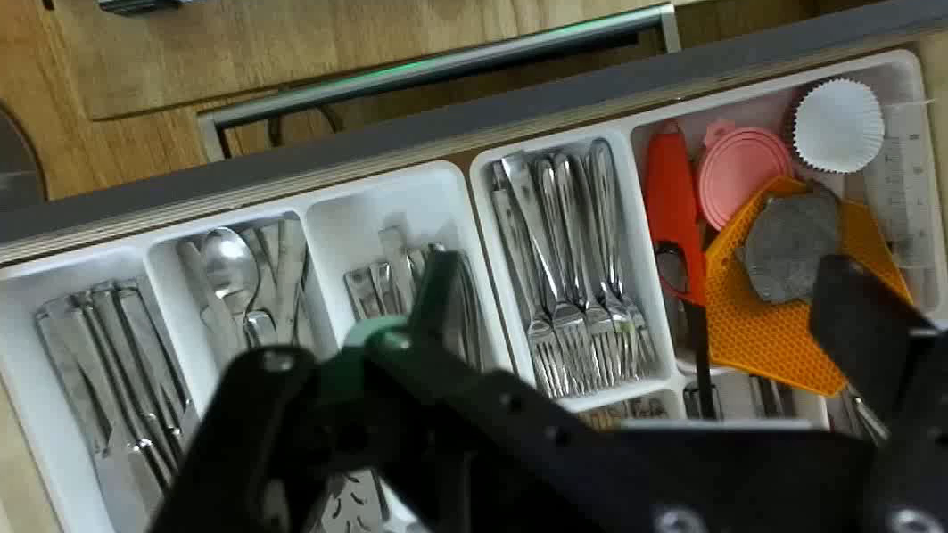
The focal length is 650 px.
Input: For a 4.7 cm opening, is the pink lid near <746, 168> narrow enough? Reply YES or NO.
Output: NO
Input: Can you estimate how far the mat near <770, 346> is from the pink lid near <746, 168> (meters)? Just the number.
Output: 0.15
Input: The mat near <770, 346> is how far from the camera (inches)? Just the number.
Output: 21
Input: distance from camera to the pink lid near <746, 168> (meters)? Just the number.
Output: 0.54
